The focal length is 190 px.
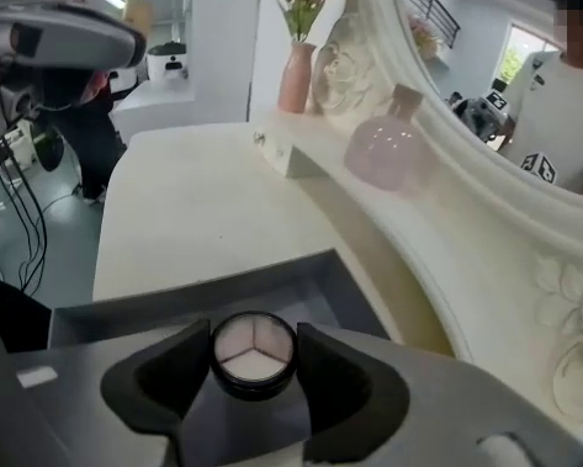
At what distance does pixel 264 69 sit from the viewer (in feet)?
1.830

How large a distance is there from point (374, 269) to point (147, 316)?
0.872ft

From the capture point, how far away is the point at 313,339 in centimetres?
7.8

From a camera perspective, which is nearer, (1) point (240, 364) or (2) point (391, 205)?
(1) point (240, 364)

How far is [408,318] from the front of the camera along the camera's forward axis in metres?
0.206

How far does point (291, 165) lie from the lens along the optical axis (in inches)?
12.22

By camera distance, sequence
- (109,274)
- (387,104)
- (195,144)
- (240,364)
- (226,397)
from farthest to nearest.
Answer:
1. (195,144)
2. (387,104)
3. (109,274)
4. (226,397)
5. (240,364)

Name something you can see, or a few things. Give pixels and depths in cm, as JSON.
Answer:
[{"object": "open grey box", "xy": [168, 307], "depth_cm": 13.7}, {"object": "small round black compact", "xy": [253, 356], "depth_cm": 8.1}]

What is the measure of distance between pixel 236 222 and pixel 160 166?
201mm

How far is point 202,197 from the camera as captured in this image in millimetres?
253

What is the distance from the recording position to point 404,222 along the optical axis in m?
0.175

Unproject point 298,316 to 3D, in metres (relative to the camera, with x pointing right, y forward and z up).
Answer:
(0.009, 0.181, -0.083)

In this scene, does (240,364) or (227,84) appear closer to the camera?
(240,364)

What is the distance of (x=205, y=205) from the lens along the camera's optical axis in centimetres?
24.4

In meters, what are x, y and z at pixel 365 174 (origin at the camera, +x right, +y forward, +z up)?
(0.083, 0.201, 0.065)

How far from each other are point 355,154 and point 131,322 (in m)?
0.288

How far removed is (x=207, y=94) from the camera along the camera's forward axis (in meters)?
0.614

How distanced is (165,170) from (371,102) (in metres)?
0.362
